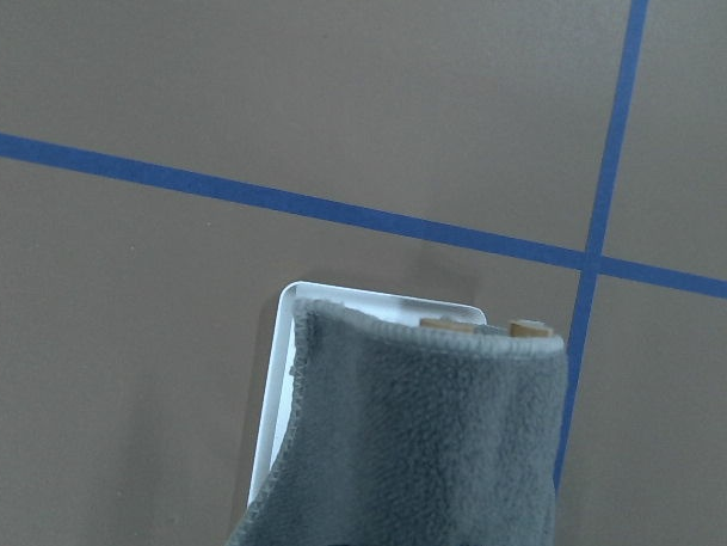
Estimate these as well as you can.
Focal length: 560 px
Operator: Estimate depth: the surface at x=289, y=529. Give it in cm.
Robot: About 16.9 centimeters.
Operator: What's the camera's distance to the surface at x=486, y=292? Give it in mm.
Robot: About 292 millimeters.
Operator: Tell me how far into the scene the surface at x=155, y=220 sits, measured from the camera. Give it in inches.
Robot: About 10.1 inches.
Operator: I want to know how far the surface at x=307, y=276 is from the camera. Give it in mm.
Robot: About 272 millimeters.
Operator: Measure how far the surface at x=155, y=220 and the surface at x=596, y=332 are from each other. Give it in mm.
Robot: About 237 millimeters.
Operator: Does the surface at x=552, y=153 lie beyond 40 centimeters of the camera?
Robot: No.
